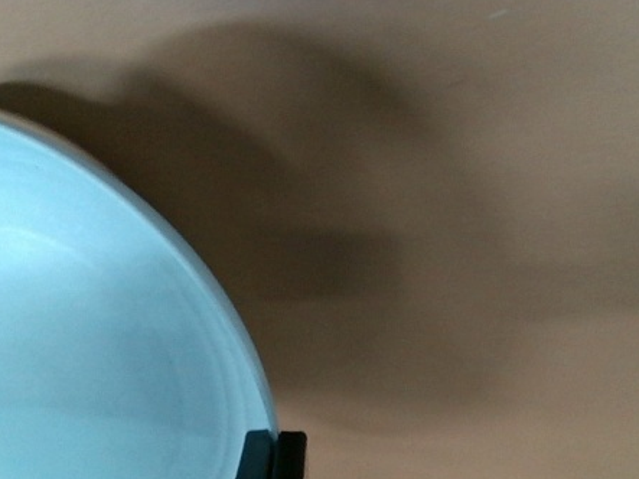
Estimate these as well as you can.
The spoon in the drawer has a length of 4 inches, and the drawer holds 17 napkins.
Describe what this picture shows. A close-up shows part of a round, light blue dish on a plain brownish surface, with dark gripper tips at the bottom edge and soft shadows cast across the surface.
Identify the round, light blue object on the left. It looks like a plate or shallow bowl, only partly in view.
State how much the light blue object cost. Can't tell from the photo.
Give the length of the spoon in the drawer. The spoon is 4 inches long.
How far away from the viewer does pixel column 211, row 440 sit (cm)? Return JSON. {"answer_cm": 18.8}
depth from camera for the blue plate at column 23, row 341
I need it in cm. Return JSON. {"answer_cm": 19.8}
